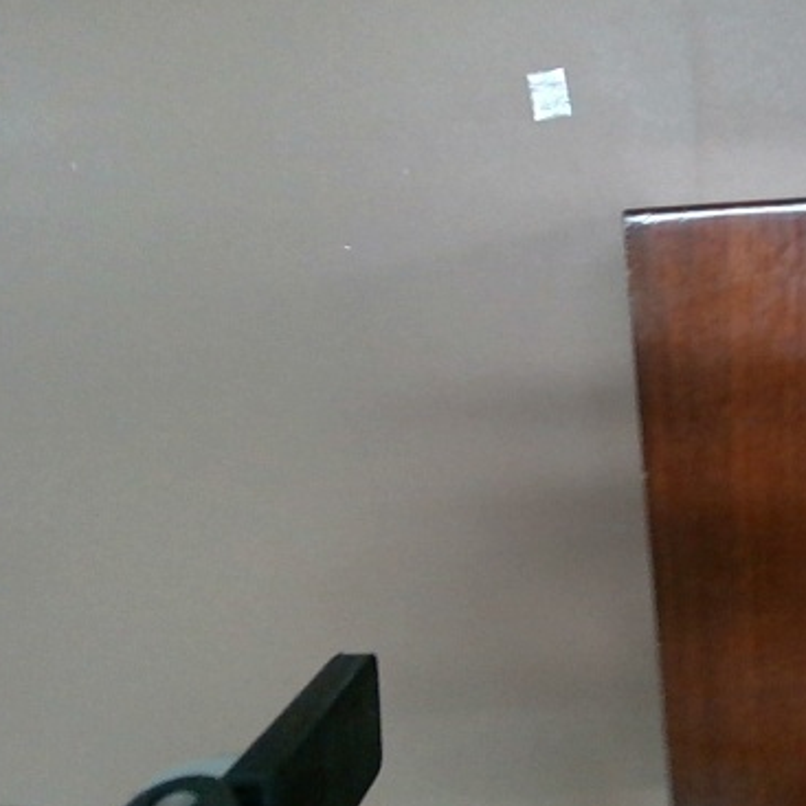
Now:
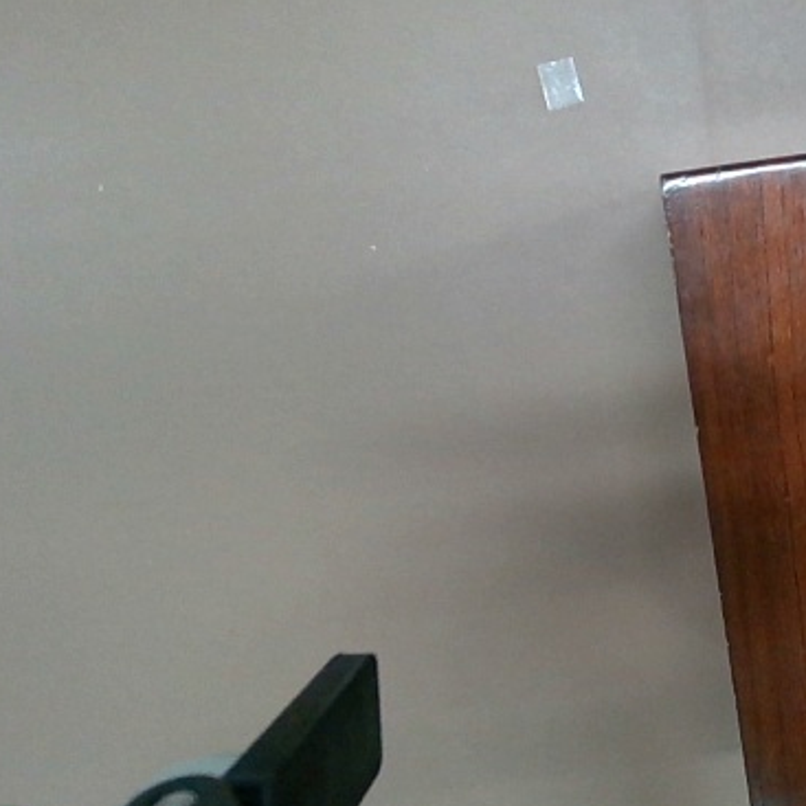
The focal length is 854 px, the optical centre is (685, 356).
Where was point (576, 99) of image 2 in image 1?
[563, 112]
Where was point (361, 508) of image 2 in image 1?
[317, 510]
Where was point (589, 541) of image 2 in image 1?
[547, 561]
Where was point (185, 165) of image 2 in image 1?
[161, 150]
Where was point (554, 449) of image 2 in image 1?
[517, 465]
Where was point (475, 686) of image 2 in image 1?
[421, 698]
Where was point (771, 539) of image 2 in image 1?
[714, 593]
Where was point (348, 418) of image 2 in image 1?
[310, 418]
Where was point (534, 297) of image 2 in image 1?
[508, 310]
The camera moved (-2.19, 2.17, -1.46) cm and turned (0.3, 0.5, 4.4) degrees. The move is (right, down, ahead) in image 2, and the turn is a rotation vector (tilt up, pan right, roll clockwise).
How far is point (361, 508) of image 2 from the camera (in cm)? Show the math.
Match in image 1: (317, 510)
Lens distortion: small
Without the rotation = (317, 510) rotated by (-0.3, -0.5, -4.4) degrees = (321, 543)
Disparity in x = 321 − 361 = -40 px
Pixels from centre = 321 − 685 = -364 px
Depth = (focal length × move right − pixels from centre × move ahead) / disparity = (854 × (-2.19) − (-364) × (-1.46)) / (-40) = (-1870.26 − 531.44) / (-40) = -2401.7 / (-40) = 60.0 cm
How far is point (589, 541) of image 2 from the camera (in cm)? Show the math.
Match in image 1: (547, 561)
Lens distortion: small
Without the rotation = (547, 561) rotated by (-0.3, -0.5, -4.4) degrees = (556, 576)
Disparity in y = 576 − 541 = 35 px
Pixels from centre = 576 − 356 = 220 px
Depth = (focal length × move down − pixels from centre × move ahead) / disparity = (854 × 2.17 − 220 × (-1.46)) / 35 = (1853.18 − (-321.2)) / 35 = 2174.38 / 35 = 62.1 cm
